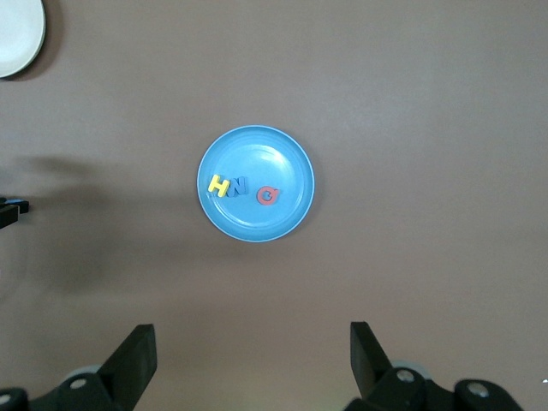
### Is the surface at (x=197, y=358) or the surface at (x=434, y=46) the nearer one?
The surface at (x=434, y=46) is nearer.

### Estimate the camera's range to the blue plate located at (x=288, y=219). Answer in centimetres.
Estimated at 57.8 cm.

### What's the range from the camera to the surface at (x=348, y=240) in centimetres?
I'd say 59.4 cm.

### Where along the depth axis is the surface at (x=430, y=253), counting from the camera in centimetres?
The camera is 59.3 cm from the surface at (x=430, y=253).

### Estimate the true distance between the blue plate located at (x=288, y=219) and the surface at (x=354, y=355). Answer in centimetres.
Roughly 44.1 cm in a straight line.

